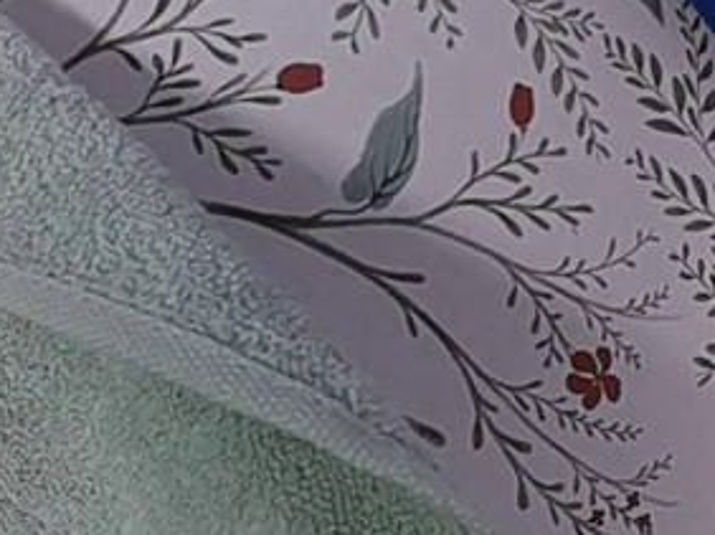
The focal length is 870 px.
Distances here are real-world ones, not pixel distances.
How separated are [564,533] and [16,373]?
120 millimetres

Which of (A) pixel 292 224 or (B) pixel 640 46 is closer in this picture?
(A) pixel 292 224

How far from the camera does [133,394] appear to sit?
14.6 centimetres

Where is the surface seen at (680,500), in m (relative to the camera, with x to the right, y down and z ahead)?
(0.076, 0.058, 0.194)

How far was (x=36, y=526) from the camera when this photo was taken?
14.8cm

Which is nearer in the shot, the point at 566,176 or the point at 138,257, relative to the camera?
the point at 138,257

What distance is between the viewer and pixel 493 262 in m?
0.18

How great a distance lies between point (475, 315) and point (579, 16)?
0.07 meters

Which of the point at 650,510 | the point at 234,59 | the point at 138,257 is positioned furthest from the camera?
the point at 650,510

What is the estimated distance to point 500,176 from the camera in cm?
18.5

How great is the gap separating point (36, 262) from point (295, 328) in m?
0.05

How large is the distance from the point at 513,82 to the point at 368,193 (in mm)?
43

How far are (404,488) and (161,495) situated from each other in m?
0.05

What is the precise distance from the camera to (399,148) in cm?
17.9

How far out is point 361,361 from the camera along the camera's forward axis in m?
0.17

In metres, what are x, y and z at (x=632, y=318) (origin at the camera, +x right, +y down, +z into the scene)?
(0.063, 0.012, 0.193)

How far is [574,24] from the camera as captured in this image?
0.632 feet

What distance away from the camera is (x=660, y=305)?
0.20 m

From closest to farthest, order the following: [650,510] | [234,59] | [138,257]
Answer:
[138,257] → [234,59] → [650,510]

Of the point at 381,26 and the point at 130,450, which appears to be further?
the point at 381,26

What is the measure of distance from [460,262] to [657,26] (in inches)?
3.18

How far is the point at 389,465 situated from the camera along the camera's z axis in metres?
0.12

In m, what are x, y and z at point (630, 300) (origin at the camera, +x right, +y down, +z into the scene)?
(0.063, 0.008, 0.193)
